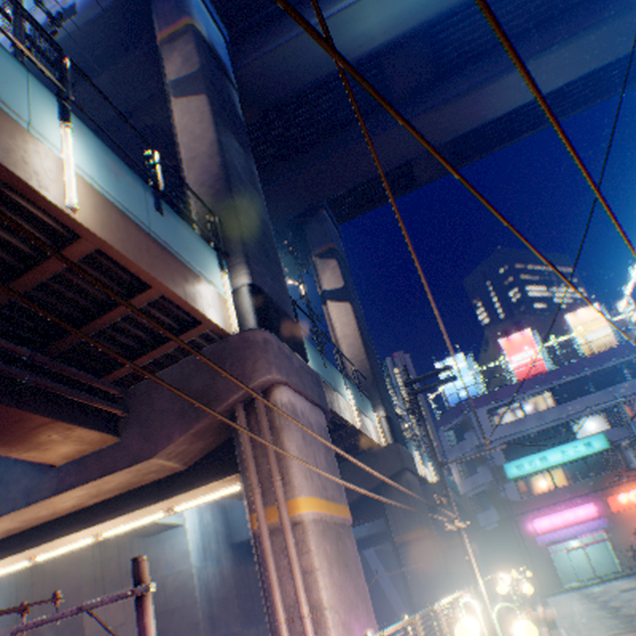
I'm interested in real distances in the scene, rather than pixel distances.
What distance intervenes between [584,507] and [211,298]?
115 feet

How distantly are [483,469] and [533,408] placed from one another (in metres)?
6.47

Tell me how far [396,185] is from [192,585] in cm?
2621

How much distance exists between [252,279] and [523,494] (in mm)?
33362

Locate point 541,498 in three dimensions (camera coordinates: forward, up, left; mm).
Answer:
(36690, -13812, -17092)

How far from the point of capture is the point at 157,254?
1076 cm

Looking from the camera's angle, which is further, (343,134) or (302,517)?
(343,134)

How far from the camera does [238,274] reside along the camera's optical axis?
45.8 feet

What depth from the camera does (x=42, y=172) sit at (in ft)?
27.5

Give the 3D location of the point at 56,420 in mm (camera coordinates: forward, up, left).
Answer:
(10958, -2248, 5587)

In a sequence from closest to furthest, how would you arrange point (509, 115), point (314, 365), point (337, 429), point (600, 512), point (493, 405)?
point (314, 365) < point (337, 429) < point (509, 115) < point (600, 512) < point (493, 405)

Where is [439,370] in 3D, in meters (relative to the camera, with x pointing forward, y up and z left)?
(17.71, -1.93, -4.29)

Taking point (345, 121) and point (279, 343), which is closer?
point (279, 343)

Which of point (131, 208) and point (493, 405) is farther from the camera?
point (493, 405)

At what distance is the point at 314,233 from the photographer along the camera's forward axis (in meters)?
31.7

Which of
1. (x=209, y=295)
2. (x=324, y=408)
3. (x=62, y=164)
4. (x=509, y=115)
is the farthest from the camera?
(x=509, y=115)

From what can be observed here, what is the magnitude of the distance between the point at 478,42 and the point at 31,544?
1125 inches

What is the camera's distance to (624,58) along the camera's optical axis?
30.2 metres

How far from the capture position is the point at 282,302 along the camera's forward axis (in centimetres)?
1545

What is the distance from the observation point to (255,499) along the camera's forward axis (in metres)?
10.8

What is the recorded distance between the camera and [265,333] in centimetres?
1253

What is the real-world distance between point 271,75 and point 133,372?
644 inches

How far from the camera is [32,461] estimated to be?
13.2 m
